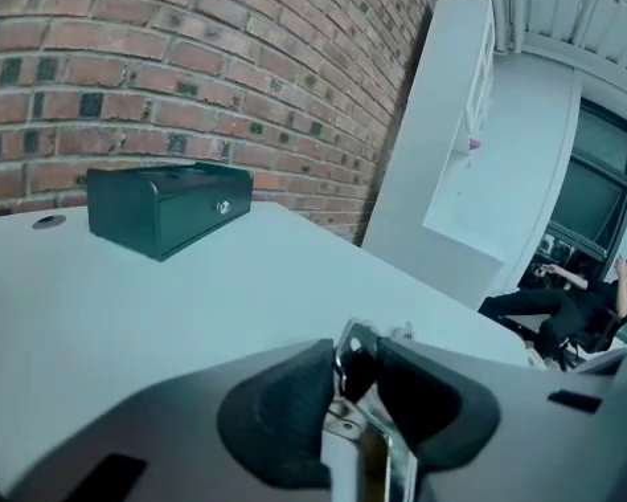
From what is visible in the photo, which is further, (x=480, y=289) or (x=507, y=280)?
(x=507, y=280)

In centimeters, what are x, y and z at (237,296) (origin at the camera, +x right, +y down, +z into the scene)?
(-7.2, 4.2, 18.7)

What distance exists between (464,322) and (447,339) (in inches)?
2.38

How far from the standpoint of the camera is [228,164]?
440mm

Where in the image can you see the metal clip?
(372, 477)

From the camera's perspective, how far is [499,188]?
1208 mm

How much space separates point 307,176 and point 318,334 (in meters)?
0.549

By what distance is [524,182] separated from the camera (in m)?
1.061

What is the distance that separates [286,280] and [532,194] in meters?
2.093

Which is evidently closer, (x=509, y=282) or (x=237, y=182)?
(x=237, y=182)

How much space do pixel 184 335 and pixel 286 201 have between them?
1.702 feet

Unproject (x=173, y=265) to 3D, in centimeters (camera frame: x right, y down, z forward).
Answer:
(-15.1, 1.6, 20.2)

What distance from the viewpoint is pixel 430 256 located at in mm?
720

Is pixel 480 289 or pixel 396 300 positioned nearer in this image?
pixel 396 300

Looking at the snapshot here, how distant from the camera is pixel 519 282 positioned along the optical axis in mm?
1276

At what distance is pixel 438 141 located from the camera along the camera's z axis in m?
0.619

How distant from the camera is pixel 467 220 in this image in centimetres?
143.0

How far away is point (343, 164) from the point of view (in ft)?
2.302
